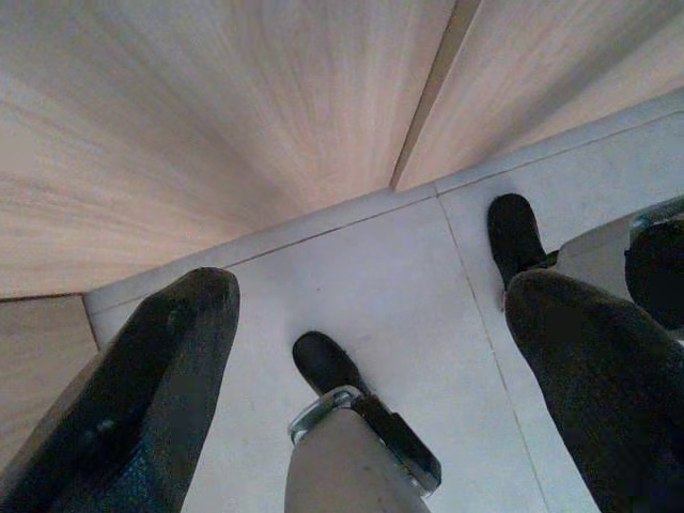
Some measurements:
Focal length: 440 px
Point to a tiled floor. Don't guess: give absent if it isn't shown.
(417, 278)

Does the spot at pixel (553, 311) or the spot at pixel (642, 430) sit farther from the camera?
the spot at pixel (553, 311)

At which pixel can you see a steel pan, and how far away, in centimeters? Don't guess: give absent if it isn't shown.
absent

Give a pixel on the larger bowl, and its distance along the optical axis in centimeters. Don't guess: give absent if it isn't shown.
absent

